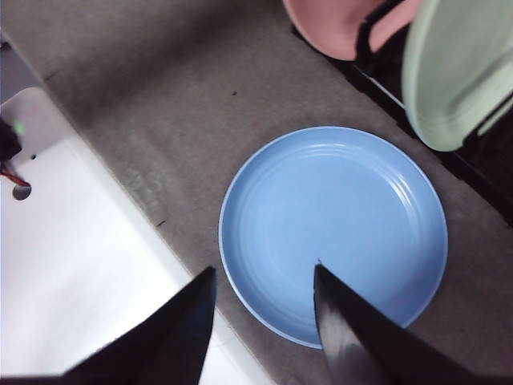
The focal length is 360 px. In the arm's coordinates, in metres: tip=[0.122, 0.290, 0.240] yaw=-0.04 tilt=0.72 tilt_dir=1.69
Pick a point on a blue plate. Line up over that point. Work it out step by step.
Blue plate: pixel (333, 233)
Where the gripper would land: (292, 302)
Error right in the image ≈ 0.038 m
Error up in the image ≈ 0.064 m
Image right, in the arm's axes = (cos(yaw), sin(yaw)) = (cos(-0.04), sin(-0.04)) = (0.999, -0.040)
Image up, in the arm's axes = (-sin(yaw), cos(yaw)) = (0.040, 0.999)
Move = error right × image right + error up × image up = 0.038 × (0.999, -0.040) + 0.064 × (0.040, 0.999) = (0.041, 0.062) m
New position = tip + move = (0.122, 0.290) + (0.041, 0.062) = (0.163, 0.352) m
Distance to move = √(0.041² + 0.062²) = 0.074 m
Lined up to begin with (within 0.02 m)? 0.074 ≥ 0.02, so no
